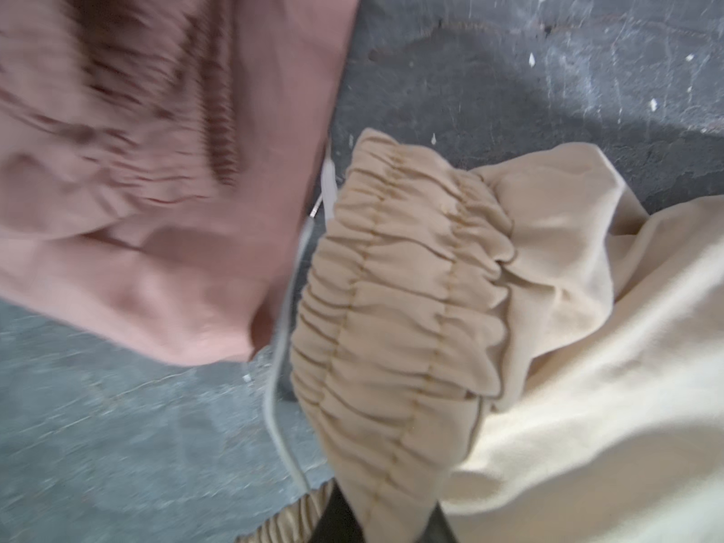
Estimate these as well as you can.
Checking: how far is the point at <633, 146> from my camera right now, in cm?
14.9 cm
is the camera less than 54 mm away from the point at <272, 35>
no
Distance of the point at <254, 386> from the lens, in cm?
16.9 cm
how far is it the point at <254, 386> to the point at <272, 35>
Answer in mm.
153 mm
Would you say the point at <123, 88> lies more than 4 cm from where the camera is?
yes
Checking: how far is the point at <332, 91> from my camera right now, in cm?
12.8 cm
